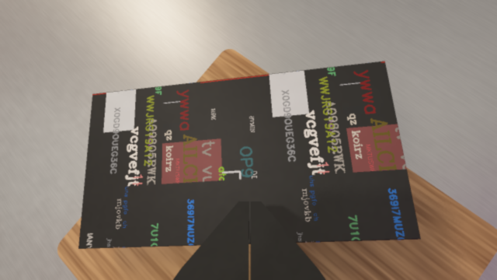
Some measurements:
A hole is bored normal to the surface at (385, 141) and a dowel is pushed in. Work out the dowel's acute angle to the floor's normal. Roughly 0 deg
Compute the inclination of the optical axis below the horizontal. Roughly 77 deg
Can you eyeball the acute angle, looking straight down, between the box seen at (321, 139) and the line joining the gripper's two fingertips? Roughly 4 deg
